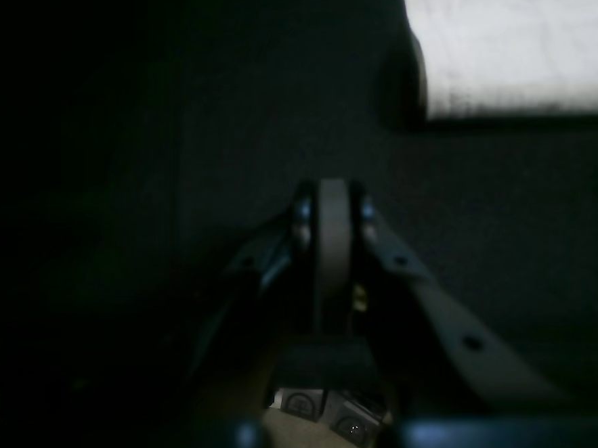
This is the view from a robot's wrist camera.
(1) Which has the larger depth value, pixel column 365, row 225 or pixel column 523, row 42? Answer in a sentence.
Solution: Pixel column 523, row 42 sits farther back.
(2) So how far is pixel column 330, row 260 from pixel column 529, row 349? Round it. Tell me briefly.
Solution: roughly 10 cm
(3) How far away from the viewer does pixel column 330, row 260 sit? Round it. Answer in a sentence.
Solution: That's 10 cm.
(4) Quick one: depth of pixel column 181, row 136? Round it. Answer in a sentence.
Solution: I'd estimate 18 cm.
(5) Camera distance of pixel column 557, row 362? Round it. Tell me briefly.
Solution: 13 cm.
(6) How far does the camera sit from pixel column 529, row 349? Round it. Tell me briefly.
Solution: 14 cm.
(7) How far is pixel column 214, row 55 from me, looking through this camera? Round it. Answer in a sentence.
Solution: It's roughly 18 cm from the lens.
